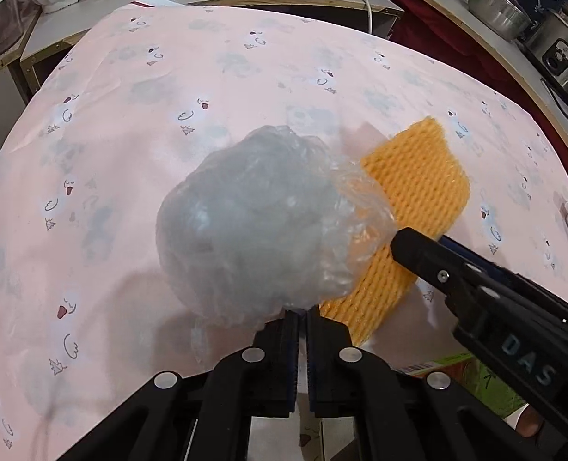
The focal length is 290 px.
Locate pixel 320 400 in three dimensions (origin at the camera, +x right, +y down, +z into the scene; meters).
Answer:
(0.009, 0.044, 0.063)

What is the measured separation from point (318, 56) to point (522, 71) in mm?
481

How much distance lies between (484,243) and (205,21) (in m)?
0.315

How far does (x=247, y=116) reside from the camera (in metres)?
0.171

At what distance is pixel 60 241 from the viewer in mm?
118

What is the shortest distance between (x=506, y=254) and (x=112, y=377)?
0.264m

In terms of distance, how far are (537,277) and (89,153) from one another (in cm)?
35.1

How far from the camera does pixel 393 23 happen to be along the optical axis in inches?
18.08

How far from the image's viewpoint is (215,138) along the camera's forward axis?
160 millimetres

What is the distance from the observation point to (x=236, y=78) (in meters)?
0.186

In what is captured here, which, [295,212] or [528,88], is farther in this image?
[528,88]

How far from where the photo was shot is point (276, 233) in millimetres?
87

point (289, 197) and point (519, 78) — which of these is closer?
point (289, 197)

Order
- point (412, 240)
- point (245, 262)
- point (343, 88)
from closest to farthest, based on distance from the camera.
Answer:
point (245, 262) → point (412, 240) → point (343, 88)

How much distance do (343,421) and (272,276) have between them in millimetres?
80

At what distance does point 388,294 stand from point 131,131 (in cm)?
17.4

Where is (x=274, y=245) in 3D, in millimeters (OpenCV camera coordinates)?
(-3, 5, 87)

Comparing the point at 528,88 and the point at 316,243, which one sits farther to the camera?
the point at 528,88

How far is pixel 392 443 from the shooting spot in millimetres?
43

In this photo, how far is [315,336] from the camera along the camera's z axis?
0.087m

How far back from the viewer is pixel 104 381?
98mm

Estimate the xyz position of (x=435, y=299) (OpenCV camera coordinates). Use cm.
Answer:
(8.6, 4.0, 14.2)

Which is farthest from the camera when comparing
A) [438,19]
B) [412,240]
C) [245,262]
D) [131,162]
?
[438,19]
